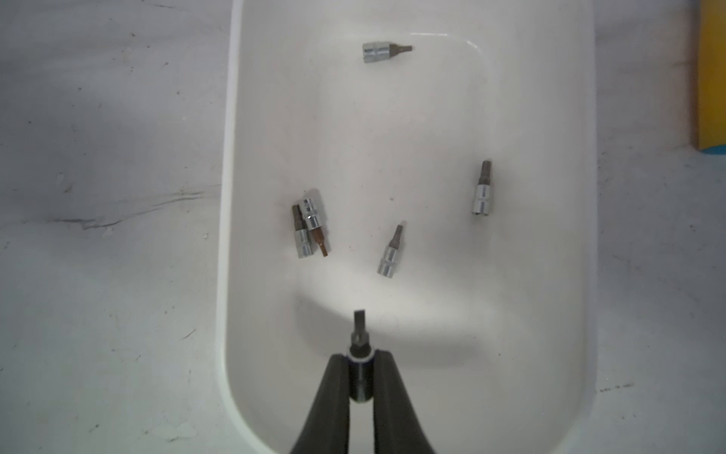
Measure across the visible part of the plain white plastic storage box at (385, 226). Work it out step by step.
Physical size ≈ 16.4 cm
Edge pixels: (220, 226), (595, 226)
Apparent size = 595 − 220 = 375 px
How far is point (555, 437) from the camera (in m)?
0.107
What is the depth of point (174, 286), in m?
0.185
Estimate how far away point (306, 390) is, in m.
0.149
